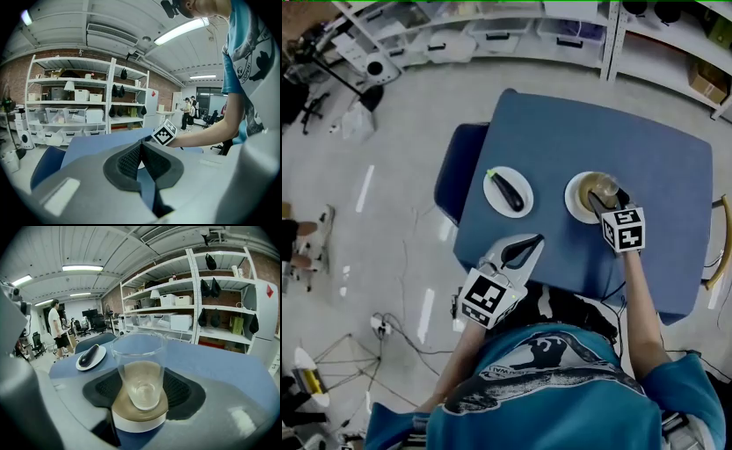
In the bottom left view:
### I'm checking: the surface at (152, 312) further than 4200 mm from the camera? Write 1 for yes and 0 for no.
0

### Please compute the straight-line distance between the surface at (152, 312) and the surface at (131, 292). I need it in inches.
about 33.9 in

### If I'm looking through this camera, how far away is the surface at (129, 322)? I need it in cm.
about 209.1 cm

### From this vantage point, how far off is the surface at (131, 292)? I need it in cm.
about 173.7 cm

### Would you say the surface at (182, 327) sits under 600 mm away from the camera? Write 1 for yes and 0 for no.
0

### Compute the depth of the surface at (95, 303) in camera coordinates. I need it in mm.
about 4714 mm

